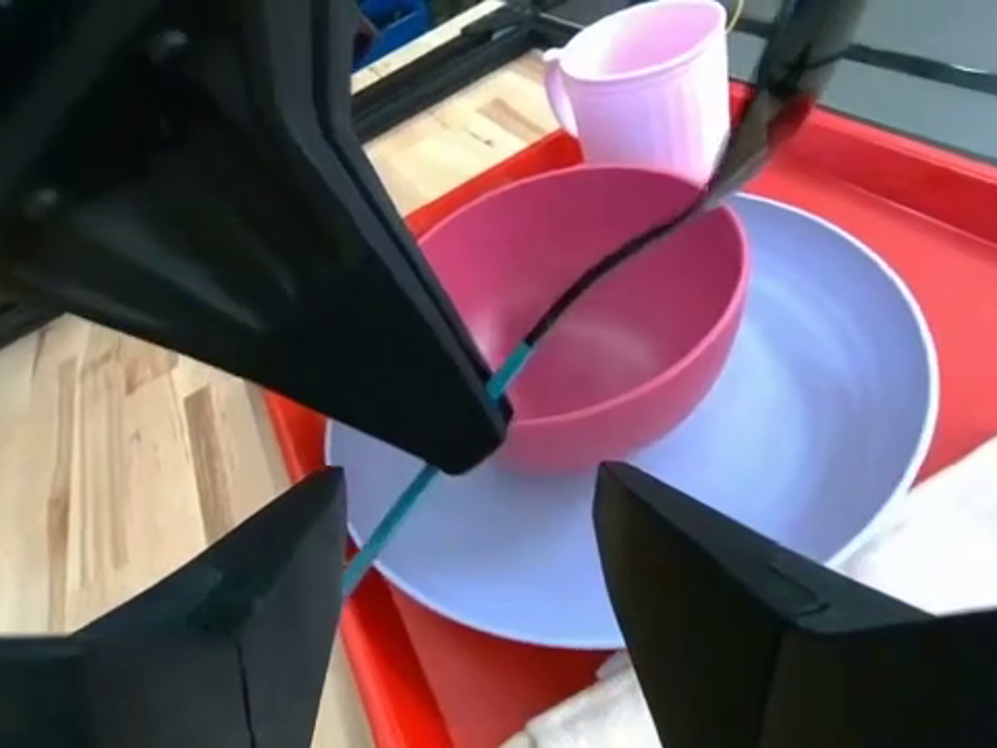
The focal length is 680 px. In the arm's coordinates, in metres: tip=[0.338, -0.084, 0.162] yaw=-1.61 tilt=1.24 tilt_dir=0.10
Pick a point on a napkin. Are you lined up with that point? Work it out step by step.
Napkin: pixel (958, 553)
Spot straight below the gripper: (470, 491)
Offset right in the image ~ 0.118 m
Offset up in the image ~ 0.056 m (as if seen from straight overhead; perspective puts the point's pixel below the landing spot)
Image right, in the arm's axes = (cos(yaw), sin(yaw)) = (cos(-1.61), sin(-1.61)) = (-0.039, -0.999)
Image up, in the arm's axes = (-sin(yaw), cos(yaw)) = (0.999, -0.039)
Move = offset right * image right + offset up * image up = 0.118 * (-0.039, -0.999) + 0.056 * (0.999, -0.039) = (0.051, -0.120) m
Target = tip + move = (0.338, -0.084) + (0.051, -0.120) = (0.389, -0.204) m
Length of the move = sqrt(0.051**2 + (-0.120)**2) = 0.130 m
Lined up (within 0.02 m)? 0.130 >= 0.02, so no
